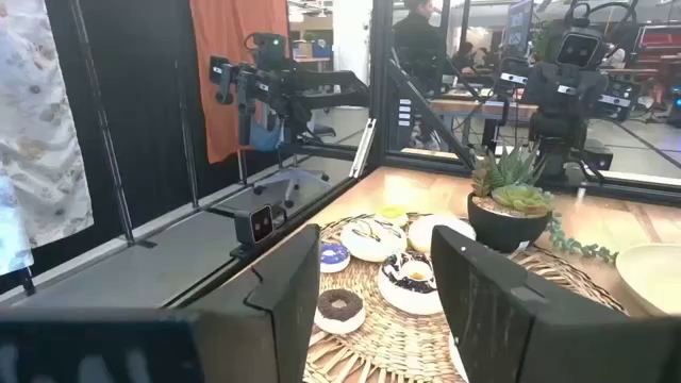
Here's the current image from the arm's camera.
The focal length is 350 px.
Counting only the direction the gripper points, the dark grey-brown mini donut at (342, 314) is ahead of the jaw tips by 15.9 cm.
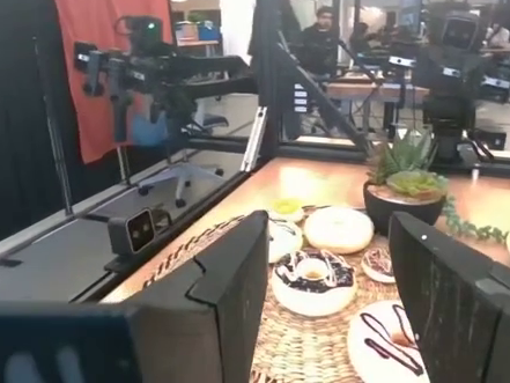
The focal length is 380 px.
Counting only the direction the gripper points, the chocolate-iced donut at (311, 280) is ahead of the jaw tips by 19.3 cm.
